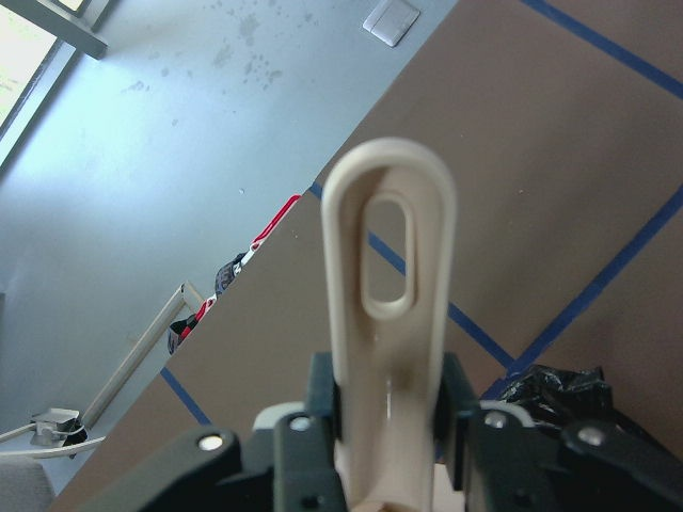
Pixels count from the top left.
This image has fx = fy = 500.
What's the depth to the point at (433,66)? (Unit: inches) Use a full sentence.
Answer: Measured from the camera, the point at (433,66) is 17.1 inches away.
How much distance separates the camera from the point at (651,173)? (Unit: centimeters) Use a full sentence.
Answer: From where the picture was taken, the point at (651,173) is about 37.1 centimeters away.
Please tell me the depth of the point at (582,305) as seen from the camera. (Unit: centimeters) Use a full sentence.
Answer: Along the camera's viewing axis, the point at (582,305) is 37.9 centimeters out.
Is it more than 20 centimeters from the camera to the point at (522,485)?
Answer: Nope.
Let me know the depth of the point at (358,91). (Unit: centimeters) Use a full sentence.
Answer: From where the picture was taken, the point at (358,91) is about 130.2 centimeters away.
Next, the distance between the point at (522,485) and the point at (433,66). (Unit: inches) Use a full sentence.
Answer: Measured in 3D, the distance from the point at (522,485) to the point at (433,66) is 16.2 inches.
